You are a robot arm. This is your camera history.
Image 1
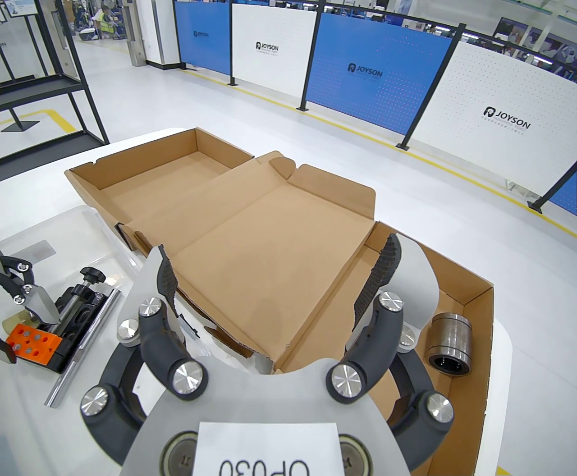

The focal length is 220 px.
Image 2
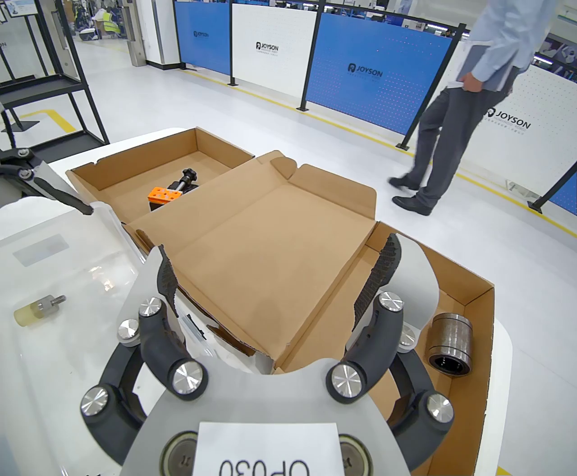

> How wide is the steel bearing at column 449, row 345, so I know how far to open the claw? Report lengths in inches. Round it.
2 inches
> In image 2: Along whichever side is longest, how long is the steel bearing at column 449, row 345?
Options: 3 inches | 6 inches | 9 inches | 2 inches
3 inches
